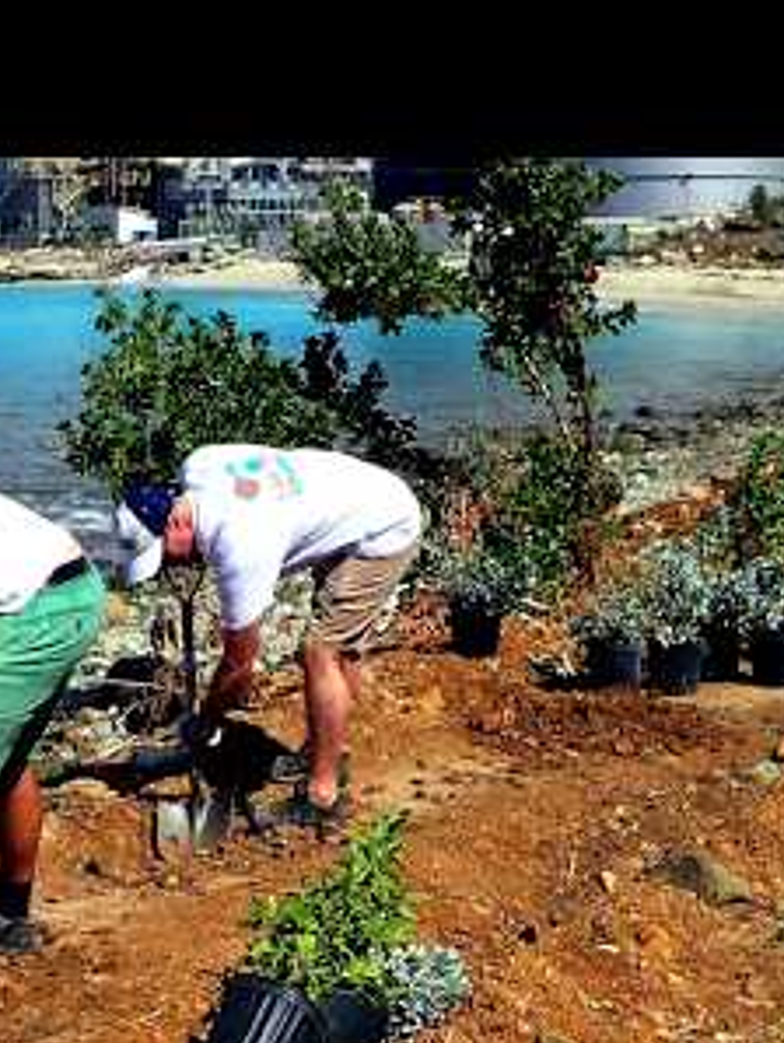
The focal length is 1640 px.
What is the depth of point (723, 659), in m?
8.52
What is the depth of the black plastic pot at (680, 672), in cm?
821.1
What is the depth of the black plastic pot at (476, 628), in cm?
918.8
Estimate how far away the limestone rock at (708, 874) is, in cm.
561.7
